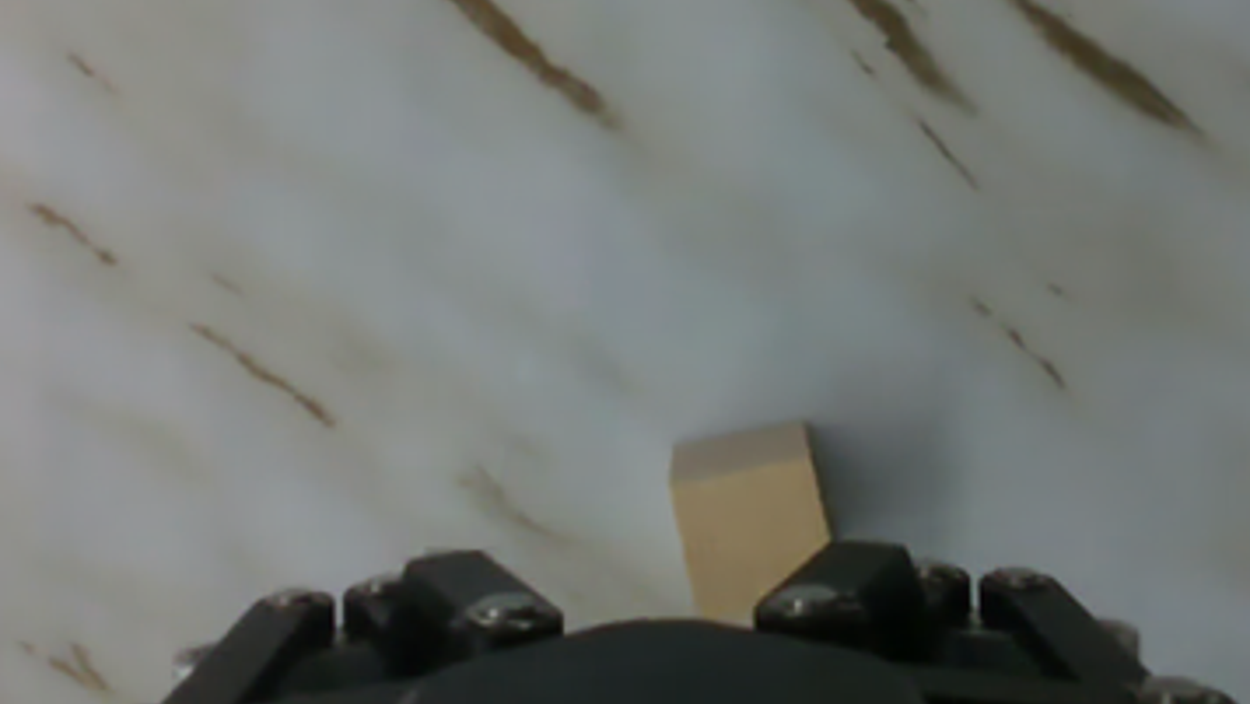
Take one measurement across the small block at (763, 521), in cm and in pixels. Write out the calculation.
Physical size ≈ 2.9 cm
Edge pixels: (685, 538), (825, 509)
Size in pixels = √((825 - 685)² + (538 - 509)²) = 143 px
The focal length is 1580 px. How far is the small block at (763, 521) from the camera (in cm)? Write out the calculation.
Distance = focal length · physical size / size in pixels = 1580 · 2.9 / 143 = 32.0 cm
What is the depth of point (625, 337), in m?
0.348
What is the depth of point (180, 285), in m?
0.350
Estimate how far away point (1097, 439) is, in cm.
34.7
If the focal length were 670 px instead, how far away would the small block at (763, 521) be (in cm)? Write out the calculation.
Distance = focal length · physical size / size in pixels = 670 · 2.9 / 143 = 13.6 cm
